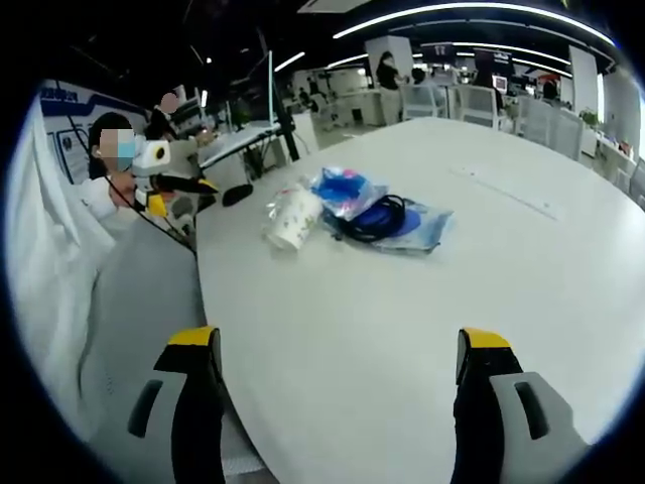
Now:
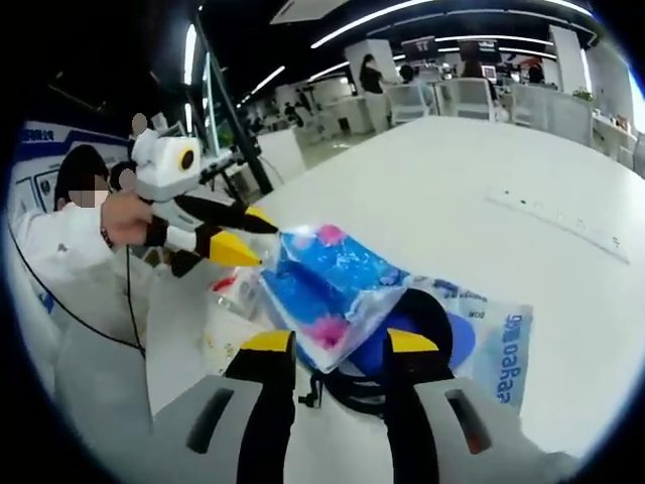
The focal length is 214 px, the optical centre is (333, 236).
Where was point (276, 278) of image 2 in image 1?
[318, 191]
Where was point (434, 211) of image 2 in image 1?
[411, 173]
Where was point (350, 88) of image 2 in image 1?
[367, 80]
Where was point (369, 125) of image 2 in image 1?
[381, 118]
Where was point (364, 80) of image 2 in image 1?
[380, 75]
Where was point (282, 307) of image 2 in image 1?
[324, 199]
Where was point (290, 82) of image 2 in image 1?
[308, 68]
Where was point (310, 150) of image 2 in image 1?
[324, 135]
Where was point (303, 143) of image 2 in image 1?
[317, 128]
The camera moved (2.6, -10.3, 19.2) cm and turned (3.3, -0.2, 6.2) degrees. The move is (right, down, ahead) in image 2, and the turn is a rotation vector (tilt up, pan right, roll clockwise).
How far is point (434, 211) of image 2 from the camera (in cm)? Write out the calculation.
Same point in image 1: (411, 173)
Lens distortion: too large to triangulate
Estimated depth: about 27.8 cm
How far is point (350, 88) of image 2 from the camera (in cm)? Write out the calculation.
Same point in image 1: (367, 80)
Lens distortion: too large to triangulate
Estimated depth: about 407.3 cm
